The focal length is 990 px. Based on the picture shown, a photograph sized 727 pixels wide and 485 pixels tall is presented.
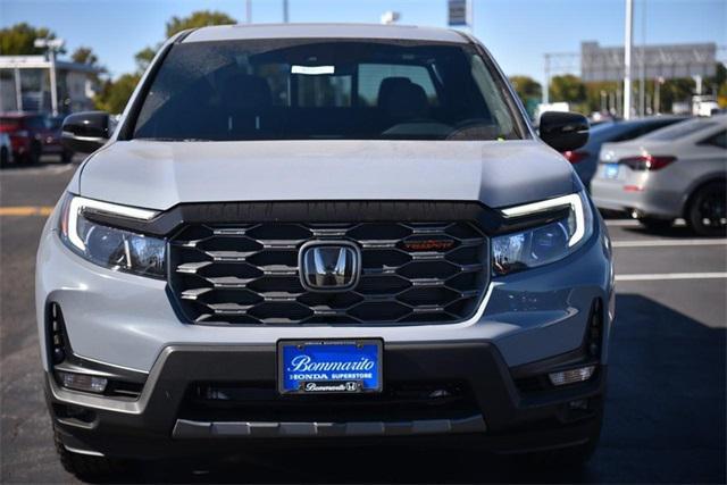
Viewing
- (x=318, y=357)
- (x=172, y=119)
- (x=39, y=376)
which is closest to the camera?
(x=318, y=357)

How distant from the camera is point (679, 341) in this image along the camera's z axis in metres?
6.39

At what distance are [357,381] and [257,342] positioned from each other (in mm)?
336

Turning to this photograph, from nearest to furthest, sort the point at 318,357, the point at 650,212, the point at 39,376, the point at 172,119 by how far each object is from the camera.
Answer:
1. the point at 318,357
2. the point at 172,119
3. the point at 39,376
4. the point at 650,212

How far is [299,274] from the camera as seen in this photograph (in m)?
3.15

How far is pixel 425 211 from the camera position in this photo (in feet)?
10.4

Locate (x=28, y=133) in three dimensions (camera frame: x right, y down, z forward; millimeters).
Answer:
(-11324, -3691, 33375)

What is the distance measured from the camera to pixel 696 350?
614 cm

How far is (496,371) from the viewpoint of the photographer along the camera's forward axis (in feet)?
10.2

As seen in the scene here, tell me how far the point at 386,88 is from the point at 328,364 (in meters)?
1.90

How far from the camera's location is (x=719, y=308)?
748 cm

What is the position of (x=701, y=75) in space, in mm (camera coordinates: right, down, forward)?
(21282, -10516, 62094)

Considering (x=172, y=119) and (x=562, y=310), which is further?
(x=172, y=119)

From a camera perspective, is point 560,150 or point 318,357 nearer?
point 318,357

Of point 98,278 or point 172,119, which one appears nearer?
point 98,278

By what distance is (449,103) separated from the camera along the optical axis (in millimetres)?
4523

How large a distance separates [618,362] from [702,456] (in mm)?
1673

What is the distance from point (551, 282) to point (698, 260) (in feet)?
23.9

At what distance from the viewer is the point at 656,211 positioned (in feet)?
38.3

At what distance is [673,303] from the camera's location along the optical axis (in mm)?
7691

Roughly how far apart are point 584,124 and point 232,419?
94.7 inches

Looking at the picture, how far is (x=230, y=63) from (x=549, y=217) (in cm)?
196

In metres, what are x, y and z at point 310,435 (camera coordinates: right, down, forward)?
(-0.17, 0.61, 3.13)
